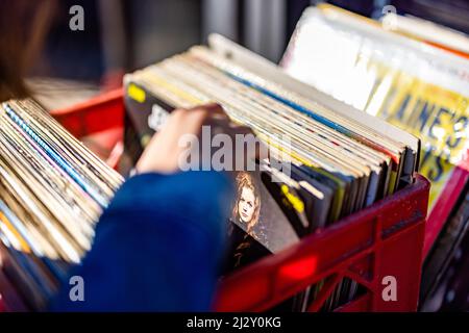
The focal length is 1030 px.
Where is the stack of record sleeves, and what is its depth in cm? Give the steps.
Position in the image: (285, 127)
Endpoints: (143, 69), (372, 202)
Apparent span = √((372 − 143)² + (202 − 69)²) = 265 px
True span ≈ 30.0 cm
Depth = focal length × true span / apparent span = 1030 × 30.0 / 265 = 116.6 cm
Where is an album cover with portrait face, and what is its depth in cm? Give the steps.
Position in the image: (255, 222)
Endpoints: (253, 261), (256, 171)
Apparent span = √((256 − 253)² + (261 − 171)²) = 90 px
True span ≈ 10.2 cm
Depth = focal length × true span / apparent span = 1030 × 10.2 / 90 = 116.7 cm
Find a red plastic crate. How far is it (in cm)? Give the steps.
Position in the image: (316, 252)
Endpoints: (53, 114), (419, 283)
Apparent span = √((419 − 53)² + (283 − 114)²) = 403 px
True span ≈ 43.1 cm
Depth = focal length × true span / apparent span = 1030 × 43.1 / 403 = 110.2 cm
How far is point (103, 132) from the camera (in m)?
1.399
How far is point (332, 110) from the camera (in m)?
1.205
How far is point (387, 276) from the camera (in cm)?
115.5
